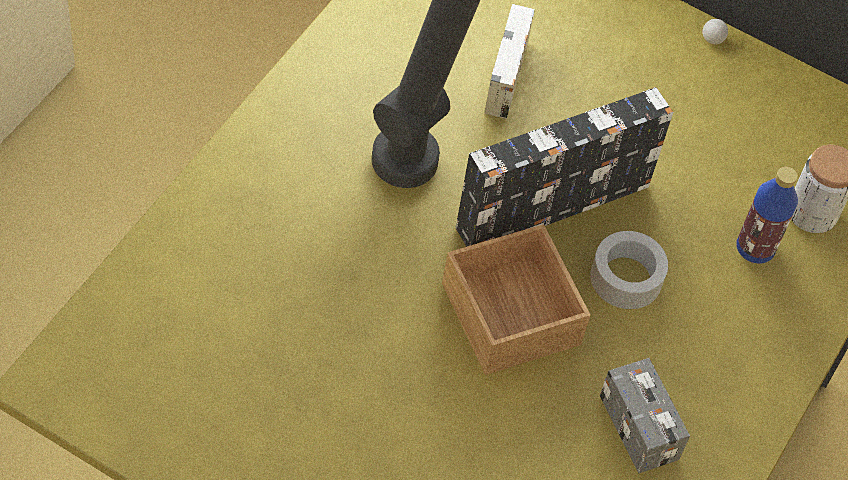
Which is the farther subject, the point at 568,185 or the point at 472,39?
the point at 472,39

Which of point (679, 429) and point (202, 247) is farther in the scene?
point (202, 247)

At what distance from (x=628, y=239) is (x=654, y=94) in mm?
225

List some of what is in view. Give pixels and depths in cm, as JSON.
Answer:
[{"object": "jar", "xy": [822, 189], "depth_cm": 279.5}, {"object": "bin", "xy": [515, 299], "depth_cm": 277.1}]

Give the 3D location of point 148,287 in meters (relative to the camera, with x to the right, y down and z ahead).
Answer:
(-0.412, 0.071, 2.730)

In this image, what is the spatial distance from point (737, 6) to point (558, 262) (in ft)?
2.227

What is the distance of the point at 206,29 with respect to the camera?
414.8 centimetres

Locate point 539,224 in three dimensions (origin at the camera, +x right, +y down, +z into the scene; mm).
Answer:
(180, -24, 2841)

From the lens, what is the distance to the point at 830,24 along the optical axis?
3031 millimetres

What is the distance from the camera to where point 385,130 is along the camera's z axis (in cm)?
278.9

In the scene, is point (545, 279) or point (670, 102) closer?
point (545, 279)

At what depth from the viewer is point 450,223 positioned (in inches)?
111.88

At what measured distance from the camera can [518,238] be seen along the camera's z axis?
2742 millimetres

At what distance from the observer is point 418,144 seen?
2.815 meters

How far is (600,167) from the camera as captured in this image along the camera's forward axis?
9.131ft

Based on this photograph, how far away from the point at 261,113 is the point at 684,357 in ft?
2.550

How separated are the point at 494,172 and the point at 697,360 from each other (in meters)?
0.425

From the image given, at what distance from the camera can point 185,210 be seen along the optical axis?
2812mm
